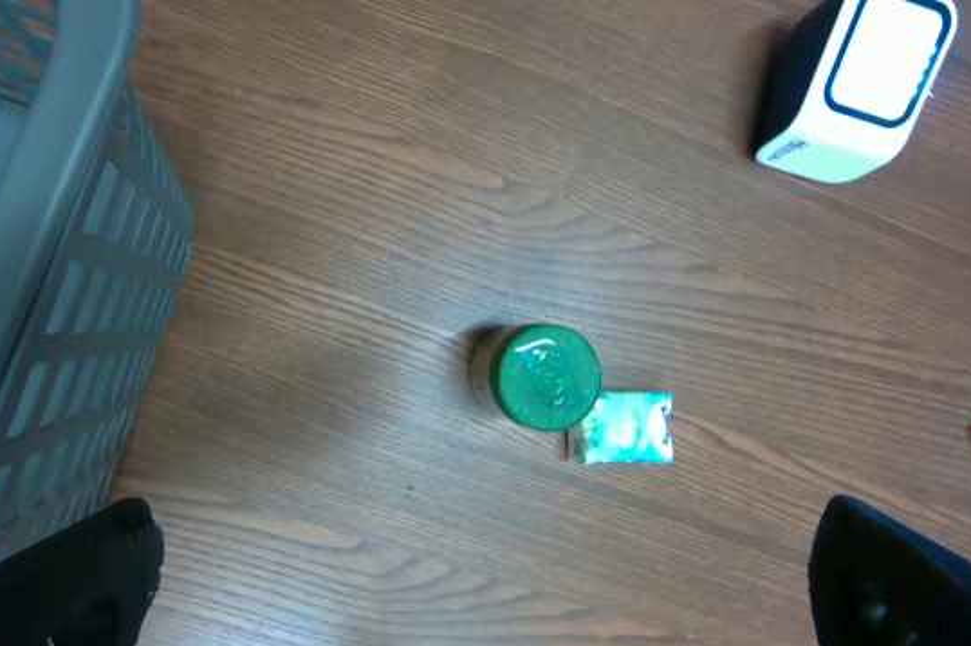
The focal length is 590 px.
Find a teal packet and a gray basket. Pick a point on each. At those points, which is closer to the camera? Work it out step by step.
Teal packet: pixel (621, 433), depth: about 41.6 cm
Gray basket: pixel (33, 228), depth: about 13.2 cm
Comparison: 13.2 < 41.6
Answer: gray basket
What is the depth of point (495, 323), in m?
0.436
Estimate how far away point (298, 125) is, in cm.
41.8
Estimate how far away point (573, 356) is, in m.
0.354
